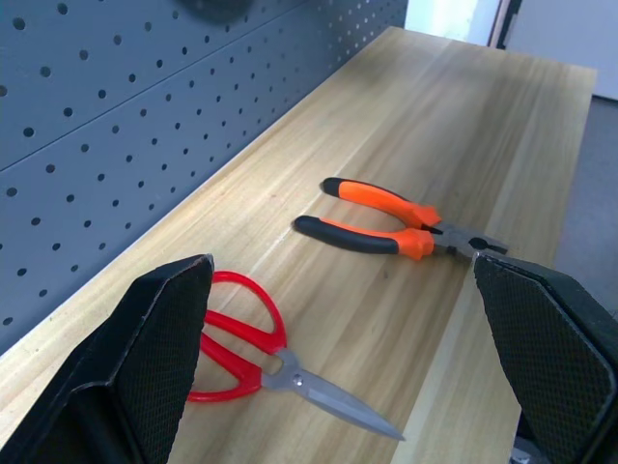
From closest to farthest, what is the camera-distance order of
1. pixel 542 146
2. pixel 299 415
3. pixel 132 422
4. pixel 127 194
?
pixel 132 422, pixel 299 415, pixel 127 194, pixel 542 146

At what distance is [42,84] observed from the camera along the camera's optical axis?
20.9cm

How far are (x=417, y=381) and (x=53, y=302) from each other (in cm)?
25.2

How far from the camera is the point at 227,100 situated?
1.123 ft

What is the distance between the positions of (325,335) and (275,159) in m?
0.192

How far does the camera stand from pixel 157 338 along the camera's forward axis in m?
0.070

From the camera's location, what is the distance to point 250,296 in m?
0.269

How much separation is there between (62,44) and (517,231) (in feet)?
1.082

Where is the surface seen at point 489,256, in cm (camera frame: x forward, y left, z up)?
(9.6, -4.6, -0.6)

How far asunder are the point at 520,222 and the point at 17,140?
34.8 centimetres

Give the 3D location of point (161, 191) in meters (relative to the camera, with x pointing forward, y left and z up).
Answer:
(0.320, 0.122, 0.036)

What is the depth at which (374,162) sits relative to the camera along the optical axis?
0.362m

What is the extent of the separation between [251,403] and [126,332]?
0.175 m

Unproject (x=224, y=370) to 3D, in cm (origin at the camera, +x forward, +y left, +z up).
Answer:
(23.4, 5.1, -8.4)

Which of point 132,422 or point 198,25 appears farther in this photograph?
point 198,25

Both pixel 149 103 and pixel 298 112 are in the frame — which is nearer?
pixel 149 103

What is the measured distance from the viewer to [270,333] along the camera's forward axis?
250 millimetres

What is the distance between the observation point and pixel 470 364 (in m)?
0.227

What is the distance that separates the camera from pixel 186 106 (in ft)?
1.003

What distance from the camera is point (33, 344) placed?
24.7 centimetres

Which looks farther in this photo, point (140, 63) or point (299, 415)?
point (140, 63)

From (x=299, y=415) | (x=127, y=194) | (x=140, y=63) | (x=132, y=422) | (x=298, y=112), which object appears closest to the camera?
(x=132, y=422)
